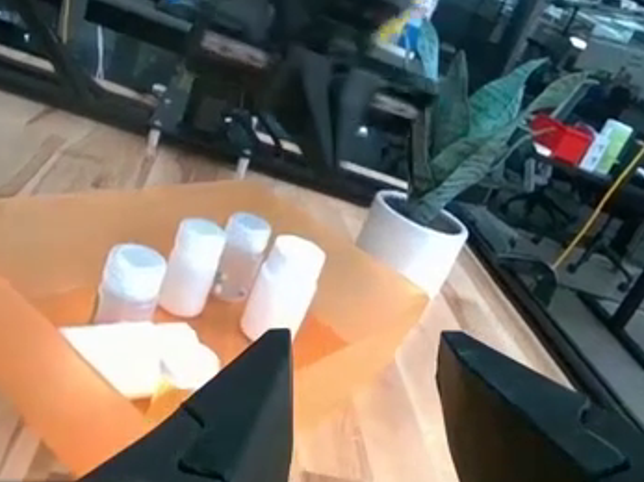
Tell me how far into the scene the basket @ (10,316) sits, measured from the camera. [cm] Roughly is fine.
27
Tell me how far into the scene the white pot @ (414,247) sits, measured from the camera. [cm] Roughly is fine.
54
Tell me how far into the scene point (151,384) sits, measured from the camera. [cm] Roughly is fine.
30
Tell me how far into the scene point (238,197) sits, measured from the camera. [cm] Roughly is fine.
48
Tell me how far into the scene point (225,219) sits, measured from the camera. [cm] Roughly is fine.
48
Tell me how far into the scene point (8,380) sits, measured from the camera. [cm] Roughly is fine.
29
